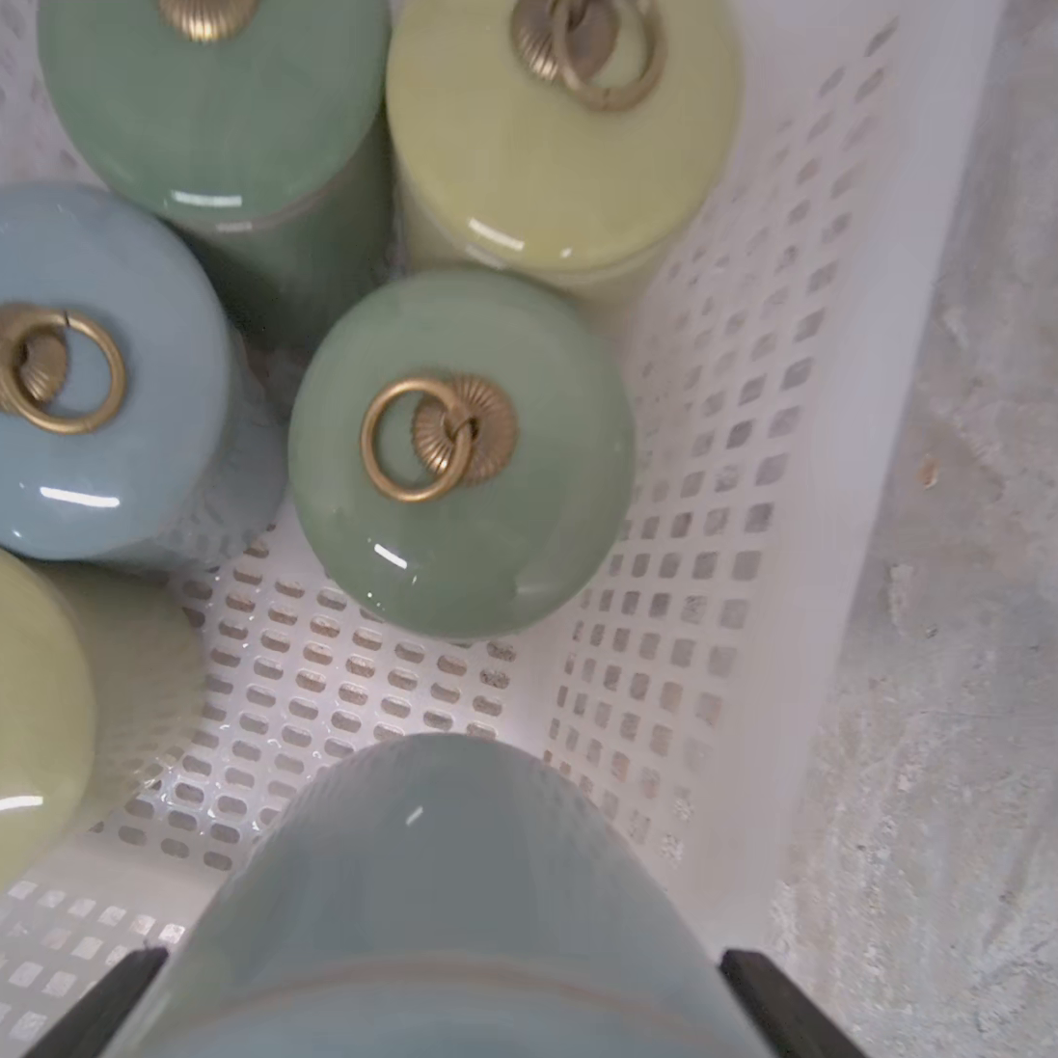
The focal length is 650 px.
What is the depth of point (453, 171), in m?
0.15
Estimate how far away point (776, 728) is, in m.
0.14
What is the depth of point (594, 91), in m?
0.14
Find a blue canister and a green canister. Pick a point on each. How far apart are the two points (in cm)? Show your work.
Blue canister: pixel (77, 422), depth ≈ 14.2 cm
Green canister: pixel (463, 419), depth ≈ 13.7 cm
Difference across the image ≈ 8.4 cm
Depth difference = 14.2 − 13.7 = 0.5 cm
Total distance = √(difference across the image² + depth difference²) = √(8.4² + 0.5²) = 8.4 cm
